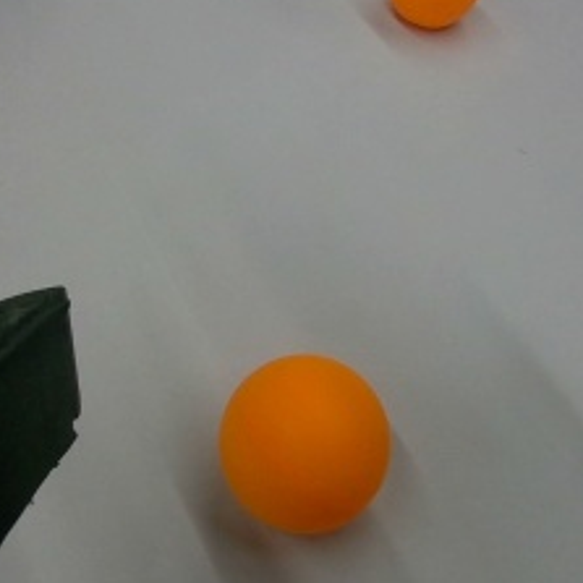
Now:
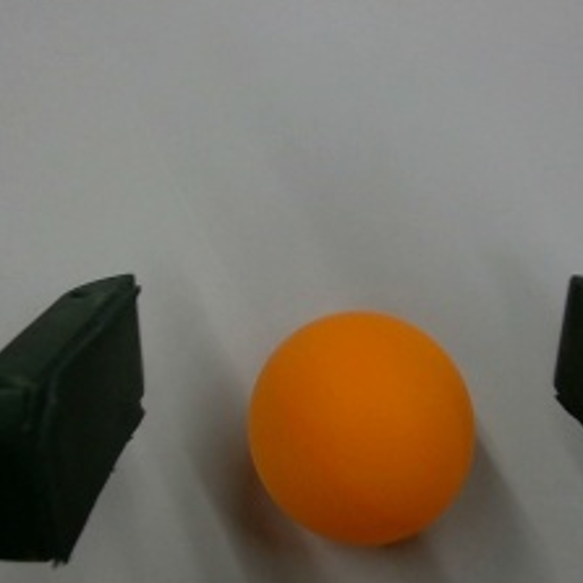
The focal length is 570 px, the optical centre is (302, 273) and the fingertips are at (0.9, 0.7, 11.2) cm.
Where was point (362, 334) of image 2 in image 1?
[306, 369]
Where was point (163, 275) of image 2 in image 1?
[146, 326]
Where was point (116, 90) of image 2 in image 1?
[107, 178]
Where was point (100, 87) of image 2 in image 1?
[94, 176]
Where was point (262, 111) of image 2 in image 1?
[230, 194]
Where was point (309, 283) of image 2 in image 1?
[268, 332]
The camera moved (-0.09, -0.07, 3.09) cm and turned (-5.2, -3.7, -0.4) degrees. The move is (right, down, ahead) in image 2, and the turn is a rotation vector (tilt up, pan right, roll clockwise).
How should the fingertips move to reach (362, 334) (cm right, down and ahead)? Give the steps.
In image 1: (306, 369)
Lens distortion: small
Corrected for the turn = (306, 369) rotated by (5.2, 3.7, 0.4) degrees = (342, 317)
Shift in x = 342 − 362 = -20 px
Pixels from centre = 342 − 302 = 40 px
Depth = (focal length × move right − pixels from centre × move ahead) ÷ shift = (570 × (-0.09) − 40 × 3.09) ÷ (-20) = (-51.3 − 123.6) ÷ (-20) = -174.9 ÷ (-20) = 8.7 cm
Right of the camera = (x − centre x) × depth ÷ focal length = (362 − 302) × 8.7 ÷ 570 = 0.9 cm
Down from the camera = (y − centre y) × depth ÷ focal length = (334 − 273) × 8.7 ÷ 570 = 0.9 cm
From the fingertips = (right, down, depth) − fingertips = (0.9, 0.9, 8.7) − (0.9, 0.7, 11.2) = (0.0, 0.2, -2.5) cm
Would closing now pinch that exact spot? yes
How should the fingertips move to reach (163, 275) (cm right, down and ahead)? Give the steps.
In image 1: (146, 326)
Lens distortion: small
Corrected for the turn = (146, 326) rotated by (5.2, 3.7, 0.4) degrees = (185, 273)
Shift in x = 185 − 163 = 22 px
Pixels from centre = 185 − 302 = -117 px
Depth = (focal length × move right − pixels from centre × move ahead) ÷ shift = (570 × (-0.09) − (-117) × 3.09) ÷ 22 = (-51.3 − (-361.53)) ÷ 22 = 310.23 ÷ 22 = 14.1 cm
Right of the camera = (x − centre x) × depth ÷ focal length = (163 − 302) × 14.1 ÷ 570 = -3.4 cm
Down from the camera = (y − centre y) × depth ÷ focal length = (275 − 273) × 14.1 ÷ 570 = 0.0 cm
From the fingertips = (right, down, depth) − fingertips = (-3.4, 0.0, 14.1) − (0.9, 0.7, 11.2) = (-4.3, -0.7, 2.9) cm
Would closing now pinch that exact spot? no
